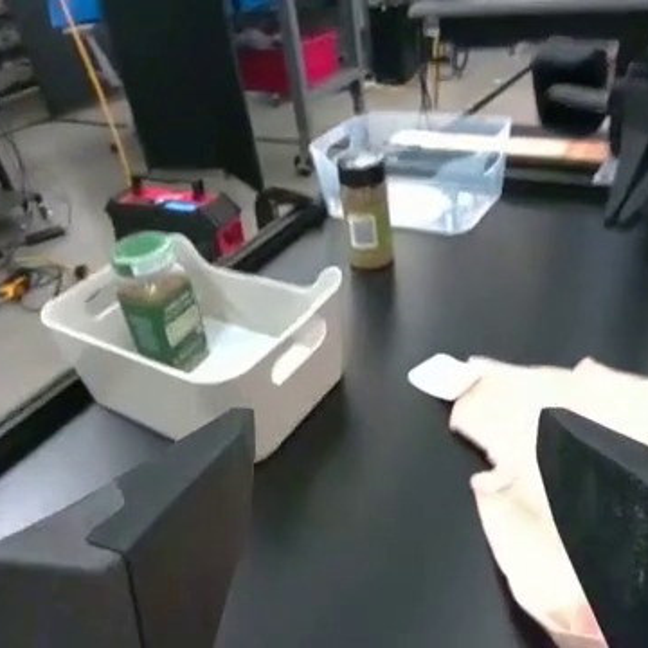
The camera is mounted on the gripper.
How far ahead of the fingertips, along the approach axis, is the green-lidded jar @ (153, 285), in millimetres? 308 mm
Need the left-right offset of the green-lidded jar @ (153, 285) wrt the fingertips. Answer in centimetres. Left by 14.9 cm
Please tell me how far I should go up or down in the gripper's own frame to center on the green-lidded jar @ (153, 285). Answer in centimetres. Down by 5.8 cm
